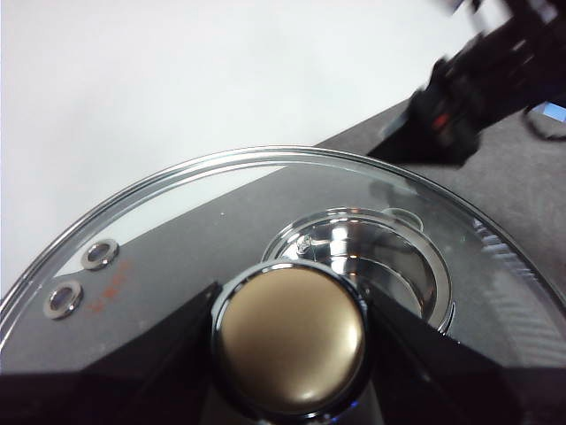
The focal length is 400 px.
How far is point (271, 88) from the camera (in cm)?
78.3
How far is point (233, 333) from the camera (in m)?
0.10
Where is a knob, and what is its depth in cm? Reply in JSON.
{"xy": [292, 336], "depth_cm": 9.6}
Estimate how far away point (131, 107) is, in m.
0.65
